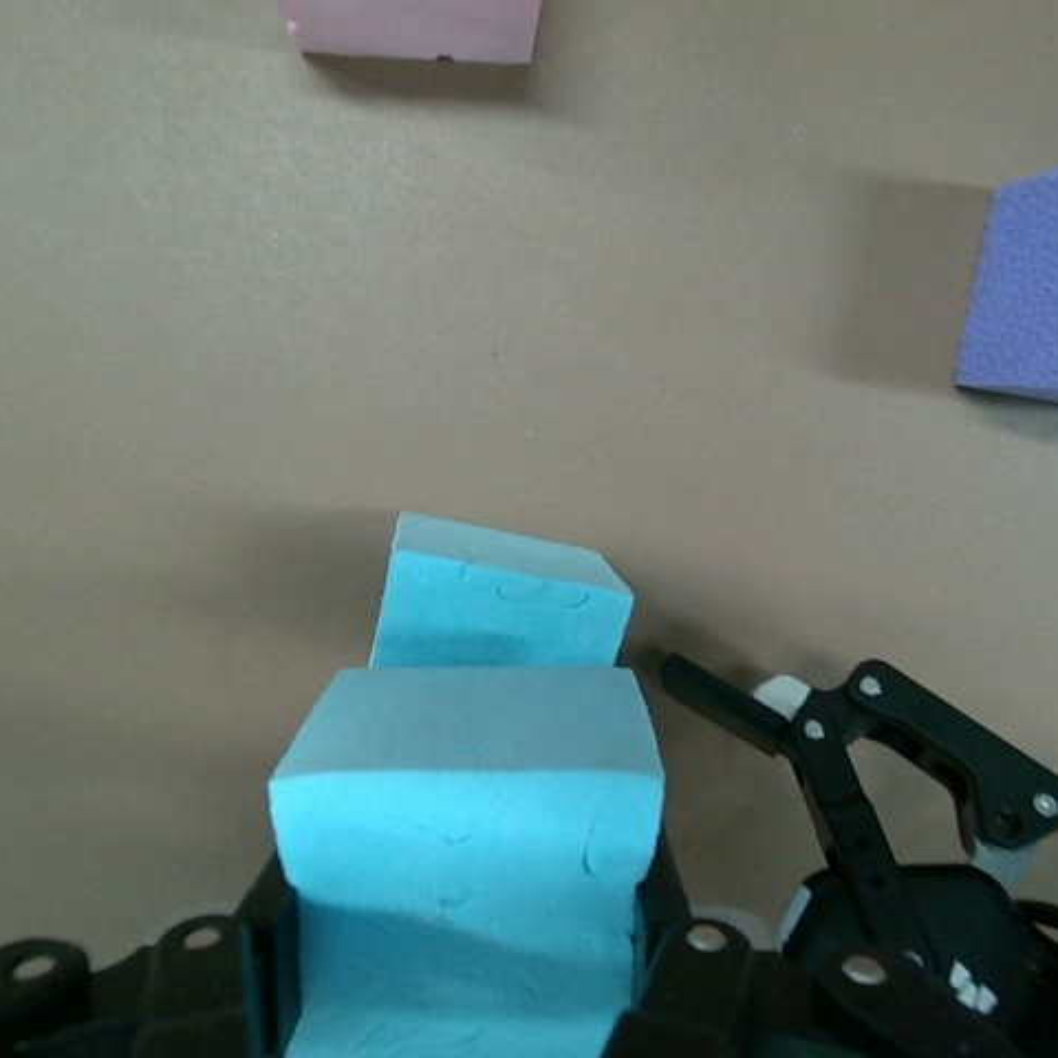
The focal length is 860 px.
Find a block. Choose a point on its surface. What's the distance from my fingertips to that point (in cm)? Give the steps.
Where the fingertips would meet: pixel (477, 861), depth ≈ 16.4 cm
Block: pixel (472, 596), depth ≈ 20.0 cm
Forward = object depth - fingertip depth = 20.0 - 16.4 = 3.6 cm
Right of the fingertips ≈ -0.3 cm
Down from the fingertips ≈ -4.9 cm
Total distance = sqrt(forward^2 + right^2 + down^2) = sqrt(3.6^2 + (-0.3)^2 + (-4.9)^2) = 6.1 cm
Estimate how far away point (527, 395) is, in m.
0.25
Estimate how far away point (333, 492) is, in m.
0.25
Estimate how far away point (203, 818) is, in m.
0.27
